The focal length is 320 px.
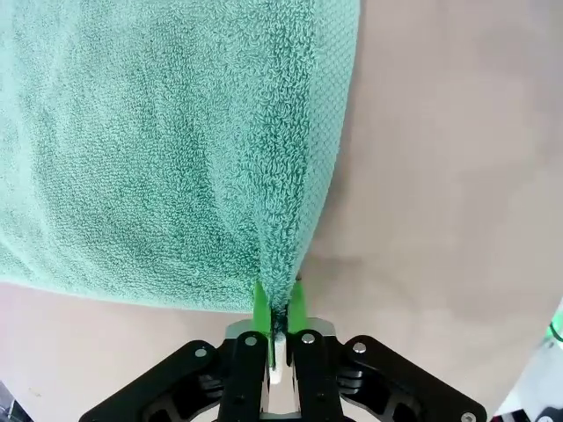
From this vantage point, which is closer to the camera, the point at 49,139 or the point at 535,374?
the point at 49,139

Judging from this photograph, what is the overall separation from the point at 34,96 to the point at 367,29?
0.168m

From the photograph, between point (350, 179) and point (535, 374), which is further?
point (535, 374)

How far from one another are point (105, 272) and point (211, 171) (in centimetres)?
9.0

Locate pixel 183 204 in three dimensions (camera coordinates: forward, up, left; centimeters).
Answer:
(14.1, 0.6, 4.4)

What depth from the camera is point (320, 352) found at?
0.094 metres

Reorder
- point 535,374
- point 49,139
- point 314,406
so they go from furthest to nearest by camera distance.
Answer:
point 535,374, point 49,139, point 314,406

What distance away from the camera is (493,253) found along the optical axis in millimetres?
140

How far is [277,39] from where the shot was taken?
0.108 metres

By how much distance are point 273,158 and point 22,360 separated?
34.5cm

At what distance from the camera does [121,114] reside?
127 mm

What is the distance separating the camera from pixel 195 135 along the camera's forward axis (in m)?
0.129

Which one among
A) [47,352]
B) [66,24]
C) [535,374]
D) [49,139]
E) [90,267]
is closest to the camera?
[66,24]

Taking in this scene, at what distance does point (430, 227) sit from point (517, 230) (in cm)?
5.3

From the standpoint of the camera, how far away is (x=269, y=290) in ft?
0.456

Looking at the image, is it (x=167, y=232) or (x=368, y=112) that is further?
(x=167, y=232)

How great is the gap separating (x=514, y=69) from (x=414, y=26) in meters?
0.052

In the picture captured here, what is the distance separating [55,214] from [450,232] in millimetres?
207

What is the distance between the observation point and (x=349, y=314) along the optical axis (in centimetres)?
16.1

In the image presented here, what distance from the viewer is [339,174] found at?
5.23 inches

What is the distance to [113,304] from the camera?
0.177 metres

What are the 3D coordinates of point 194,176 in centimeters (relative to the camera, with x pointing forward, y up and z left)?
(13.6, 1.8, 3.7)

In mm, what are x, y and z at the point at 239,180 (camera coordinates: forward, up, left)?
(131, 15, 17)
